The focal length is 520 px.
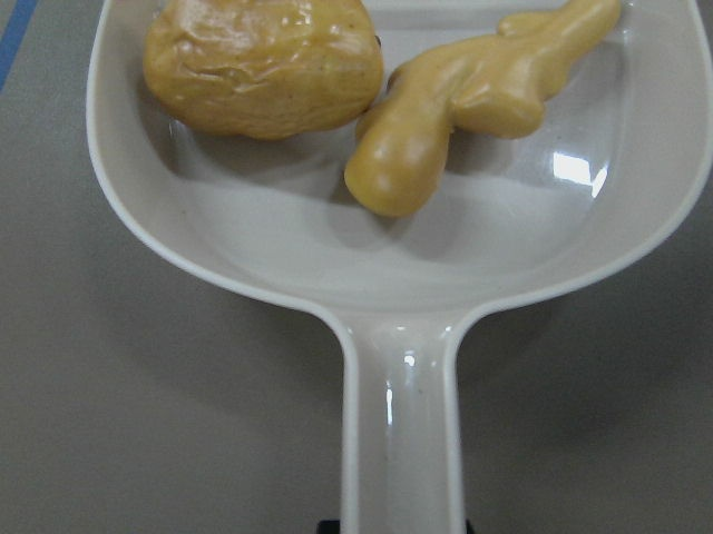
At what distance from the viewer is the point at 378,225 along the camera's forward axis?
0.21 metres

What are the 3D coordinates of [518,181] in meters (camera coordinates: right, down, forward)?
(0.068, -0.037, 0.217)

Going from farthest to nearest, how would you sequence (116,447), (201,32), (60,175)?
(60,175)
(116,447)
(201,32)

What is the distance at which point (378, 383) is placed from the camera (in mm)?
150

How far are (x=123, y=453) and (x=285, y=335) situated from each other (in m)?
0.08

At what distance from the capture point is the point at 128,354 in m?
0.21

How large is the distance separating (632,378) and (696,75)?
0.12 meters

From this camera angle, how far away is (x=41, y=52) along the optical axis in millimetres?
246

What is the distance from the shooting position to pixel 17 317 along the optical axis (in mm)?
215

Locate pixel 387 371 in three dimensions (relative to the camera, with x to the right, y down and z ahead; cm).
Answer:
(0.9, 3.0, 15.2)

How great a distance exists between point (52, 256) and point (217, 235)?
7.4 centimetres

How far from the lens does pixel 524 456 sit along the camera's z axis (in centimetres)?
19.6

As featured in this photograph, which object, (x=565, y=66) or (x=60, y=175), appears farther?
(x=60, y=175)

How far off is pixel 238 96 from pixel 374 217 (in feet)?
0.23

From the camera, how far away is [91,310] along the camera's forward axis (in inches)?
8.46

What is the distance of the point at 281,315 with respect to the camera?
0.21m

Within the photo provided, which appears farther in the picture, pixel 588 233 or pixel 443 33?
pixel 443 33

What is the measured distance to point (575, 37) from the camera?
0.664 feet

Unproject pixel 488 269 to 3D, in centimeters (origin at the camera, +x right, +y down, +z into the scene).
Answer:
(5.3, 0.0, 20.7)

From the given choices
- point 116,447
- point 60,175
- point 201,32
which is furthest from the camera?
point 60,175

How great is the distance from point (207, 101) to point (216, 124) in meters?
0.01

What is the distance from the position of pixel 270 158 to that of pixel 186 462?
0.13m
